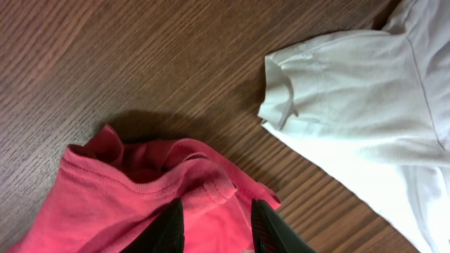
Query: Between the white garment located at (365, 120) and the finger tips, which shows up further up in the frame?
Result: the white garment located at (365, 120)
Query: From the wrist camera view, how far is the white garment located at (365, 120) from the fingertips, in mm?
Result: 114
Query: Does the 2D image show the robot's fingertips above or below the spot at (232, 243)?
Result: above
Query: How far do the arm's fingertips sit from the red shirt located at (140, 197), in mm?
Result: 58
